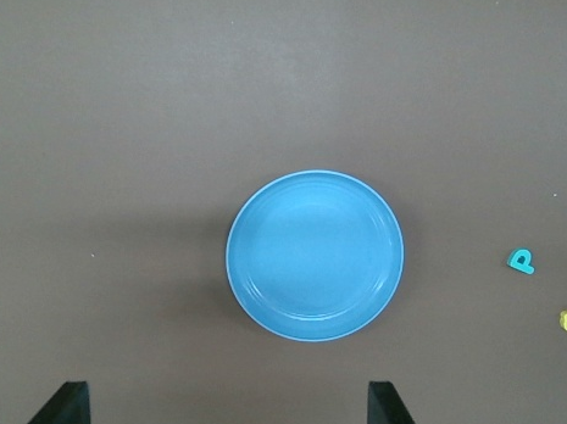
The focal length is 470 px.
**Can you confirm the blue plate at x=315, y=255 lies to the right of the end effector?**
yes

